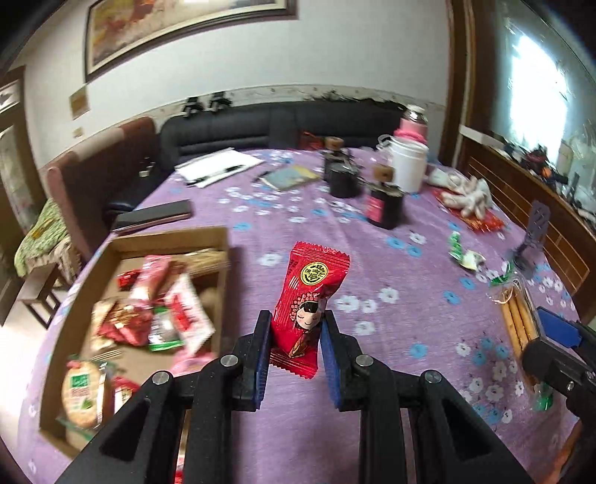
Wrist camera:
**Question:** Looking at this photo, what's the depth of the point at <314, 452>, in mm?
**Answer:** 128 mm

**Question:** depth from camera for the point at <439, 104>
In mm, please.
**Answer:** 1270 mm

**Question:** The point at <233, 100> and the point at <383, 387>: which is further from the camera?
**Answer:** the point at <233, 100>

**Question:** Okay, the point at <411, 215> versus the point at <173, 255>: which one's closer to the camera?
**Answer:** the point at <173, 255>

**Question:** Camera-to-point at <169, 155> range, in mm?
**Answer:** 1289 mm

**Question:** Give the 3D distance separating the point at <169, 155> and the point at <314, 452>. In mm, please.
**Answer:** 1681 mm

